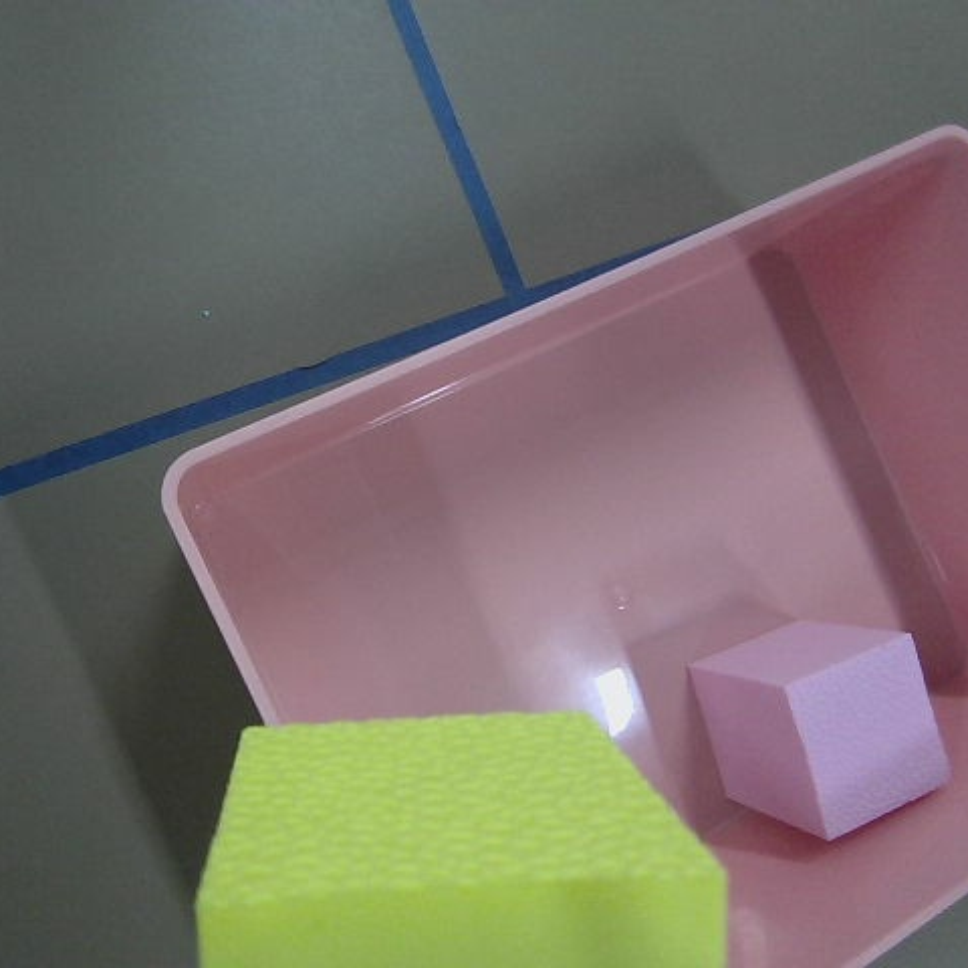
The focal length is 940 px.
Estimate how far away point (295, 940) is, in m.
0.077
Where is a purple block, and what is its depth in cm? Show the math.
Position in the image: (819, 714)
Opposite edges: (715, 759), (926, 697)
Span in the image = √((926 - 715)² + (759 - 697)²) = 220 px
Physical span ≈ 8.6 cm
Distance from the camera = focal length · physical span / span in the image = 940 · 8.6 / 220 = 36.7 cm
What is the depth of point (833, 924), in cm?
31.2
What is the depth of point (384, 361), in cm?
38.9
